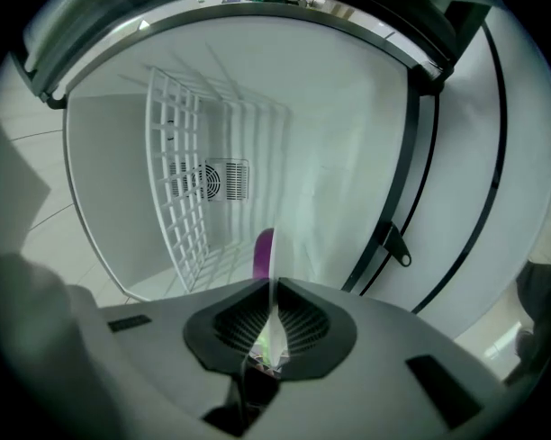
depth of the surface at x=287, y=319: 96 millimeters.
the surface at x=345, y=136 z-depth: 167 millimeters.
the surface at x=307, y=189 depth from viewpoint: 310 millimeters.
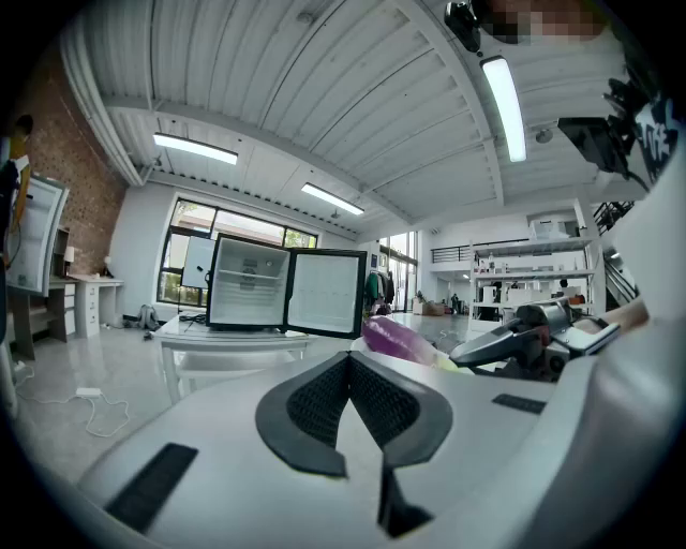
depth of the surface at x=423, y=221: 3359 millimeters.
the fridge at x=251, y=284 z-depth: 963 millimeters.
the surface at x=485, y=265 depth from viewpoint: 2096 millimeters.
